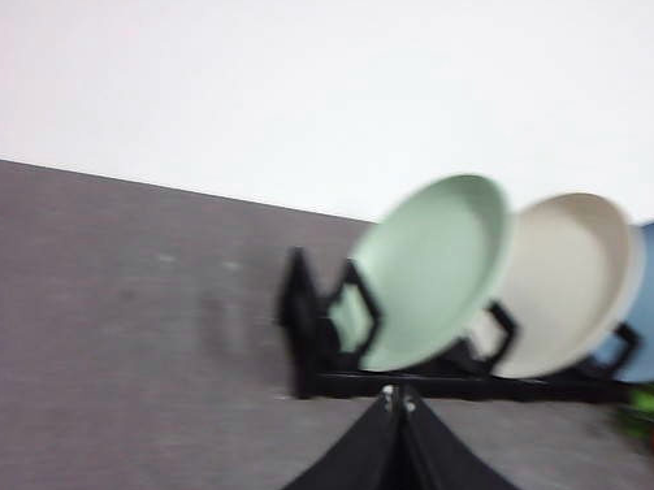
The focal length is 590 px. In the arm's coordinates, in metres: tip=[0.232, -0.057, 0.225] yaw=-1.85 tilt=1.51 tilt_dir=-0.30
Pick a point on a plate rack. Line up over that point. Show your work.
Plate rack: pixel (350, 385)
Going straight down, the gripper lands: below the picture
Offset right in the picture ~ 0.018 m
Offset up in the picture ~ 0.310 m
Picture right, in the arm's axes = (cos(yaw), sin(yaw)) = (cos(-1.85), sin(-1.85)) = (-0.276, -0.961)
Picture up, in the arm's axes = (-sin(yaw), cos(yaw)) = (0.961, -0.276)
Move = offset right * picture right + offset up * picture up = 0.018 * (-0.276, -0.961) + 0.310 * (0.961, -0.276) = (0.293, -0.103) m
Target = tip + move = (0.232, -0.057) + (0.293, -0.103) = (0.525, -0.160) m
Distance to move = sqrt(0.293**2 + (-0.103)**2) = 0.311 m
Lined up before the move (within 0.02 m)? 0.311 >= 0.02, so no
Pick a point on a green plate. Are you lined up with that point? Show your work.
Green plate: pixel (434, 268)
Going straight down, the gripper lands: below the picture
Offset right in the picture ~ 0.068 m
Offset up in the picture ~ 0.389 m
Picture right, in the arm's axes = (cos(yaw), sin(yaw)) = (cos(-1.85), sin(-1.85)) = (-0.276, -0.961)
Picture up, in the arm's axes = (-sin(yaw), cos(yaw)) = (0.961, -0.276)
Move = offset right * picture right + offset up * picture up = 0.068 * (-0.276, -0.961) + 0.389 * (0.961, -0.276) = (0.355, -0.173) m
Target = tip + move = (0.232, -0.057) + (0.355, -0.173) = (0.587, -0.230) m
Distance to move = sqrt(0.355**2 + (-0.173)**2) = 0.395 m
Lined up (within 0.02 m)? 0.395 >= 0.02, so no
